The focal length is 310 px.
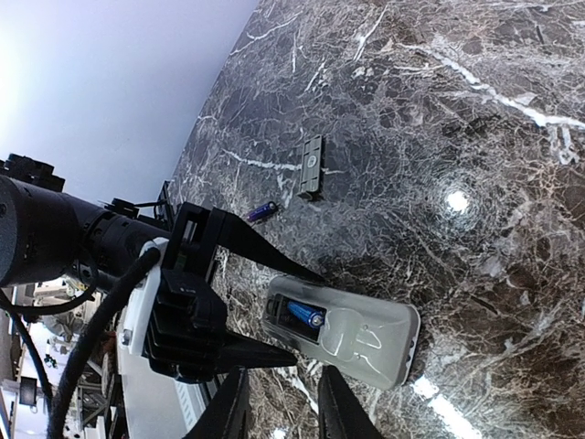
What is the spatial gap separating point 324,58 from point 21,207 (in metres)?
0.309

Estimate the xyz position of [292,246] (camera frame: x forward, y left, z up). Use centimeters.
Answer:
(26.9, -0.8, -2.3)

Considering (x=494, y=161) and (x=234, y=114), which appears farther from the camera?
(x=234, y=114)

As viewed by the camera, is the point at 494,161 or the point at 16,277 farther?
the point at 494,161

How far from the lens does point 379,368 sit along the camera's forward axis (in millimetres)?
148

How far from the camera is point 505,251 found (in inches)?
5.04

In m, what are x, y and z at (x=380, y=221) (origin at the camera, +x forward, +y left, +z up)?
(0.200, -0.064, -0.001)

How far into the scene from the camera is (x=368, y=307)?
167mm

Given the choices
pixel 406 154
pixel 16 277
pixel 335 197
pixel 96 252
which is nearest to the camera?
pixel 16 277

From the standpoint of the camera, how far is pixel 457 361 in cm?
13.2

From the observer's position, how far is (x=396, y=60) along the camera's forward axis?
221 millimetres

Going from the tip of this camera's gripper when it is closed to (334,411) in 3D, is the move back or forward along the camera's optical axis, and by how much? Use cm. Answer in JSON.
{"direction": "back", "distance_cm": 2.5}

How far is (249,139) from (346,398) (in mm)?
371

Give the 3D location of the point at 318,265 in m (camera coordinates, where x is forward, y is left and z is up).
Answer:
(0.236, -0.026, -0.035)

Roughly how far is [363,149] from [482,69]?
10.7 centimetres

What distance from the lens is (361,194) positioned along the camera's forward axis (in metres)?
0.220

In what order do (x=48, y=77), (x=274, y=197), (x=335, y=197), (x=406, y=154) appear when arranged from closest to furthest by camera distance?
(x=406, y=154), (x=335, y=197), (x=274, y=197), (x=48, y=77)

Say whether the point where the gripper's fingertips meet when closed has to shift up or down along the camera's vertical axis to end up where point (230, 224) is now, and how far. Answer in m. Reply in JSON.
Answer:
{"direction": "up", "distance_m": 0.050}

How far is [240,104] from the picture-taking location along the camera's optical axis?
468mm

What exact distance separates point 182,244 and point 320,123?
0.178 meters

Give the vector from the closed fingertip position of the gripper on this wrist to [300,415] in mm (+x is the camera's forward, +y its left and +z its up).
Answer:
(111, -12, -95)

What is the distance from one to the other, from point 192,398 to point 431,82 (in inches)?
16.48

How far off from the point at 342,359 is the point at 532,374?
10.5cm

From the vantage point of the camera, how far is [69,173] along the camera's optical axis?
640mm

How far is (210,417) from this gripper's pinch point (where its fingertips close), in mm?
36

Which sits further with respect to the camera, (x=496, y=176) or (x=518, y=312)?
(x=496, y=176)

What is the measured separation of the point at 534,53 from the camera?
126mm
